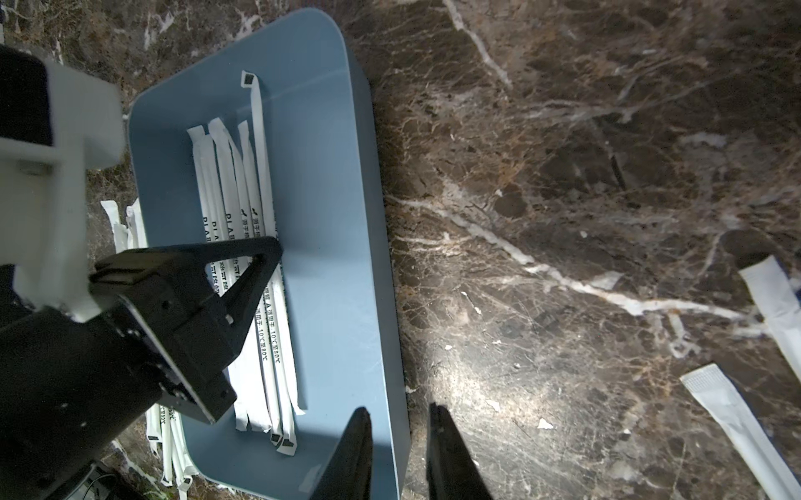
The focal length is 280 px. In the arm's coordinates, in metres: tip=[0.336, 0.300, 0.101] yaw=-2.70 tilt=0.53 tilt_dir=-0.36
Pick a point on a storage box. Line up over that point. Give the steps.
Storage box: at (346, 217)
Spot straight below the gripper: (451, 331)
Error right in the picture ≈ -0.070 m
Error up in the picture ≈ 0.066 m
Picture right, in the arm's axes = (cos(yaw), sin(yaw)) = (cos(-2.70), sin(-2.70)) = (-0.904, -0.427)
Picture up, in the arm's axes = (-sin(yaw), cos(yaw)) = (0.427, -0.904)
Move = error right × picture right + error up × picture up = -0.070 × (-0.904, -0.427) + 0.066 × (0.427, -0.904) = (0.091, -0.030) m
Goal = tip + move = (0.336, 0.300) + (0.091, -0.030) = (0.427, 0.270) m
Distance to move = √(0.091² + (-0.030)²) = 0.096 m
Lined up before the move (within 0.02 m)? 0.096 ≥ 0.02, so no
